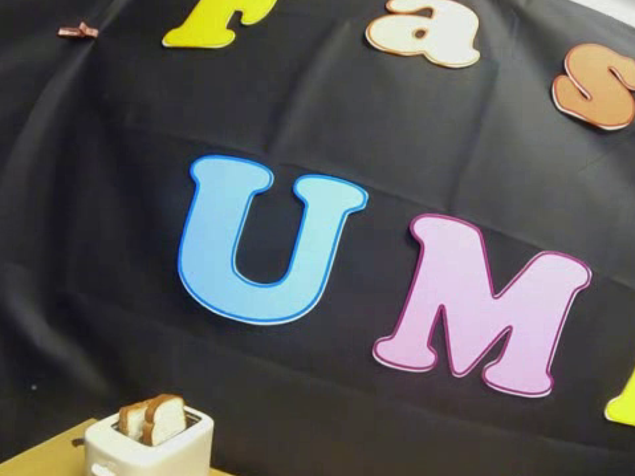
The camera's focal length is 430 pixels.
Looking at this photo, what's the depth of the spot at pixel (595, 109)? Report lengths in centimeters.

70.6 cm.

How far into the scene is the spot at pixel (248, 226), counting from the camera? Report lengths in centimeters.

78.0 cm.

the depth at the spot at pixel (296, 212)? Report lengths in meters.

0.768 m.

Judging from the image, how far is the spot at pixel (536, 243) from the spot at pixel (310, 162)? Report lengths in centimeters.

43.2 cm.

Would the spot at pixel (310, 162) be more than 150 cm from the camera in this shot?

No.

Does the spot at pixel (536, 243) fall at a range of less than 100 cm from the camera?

Yes.

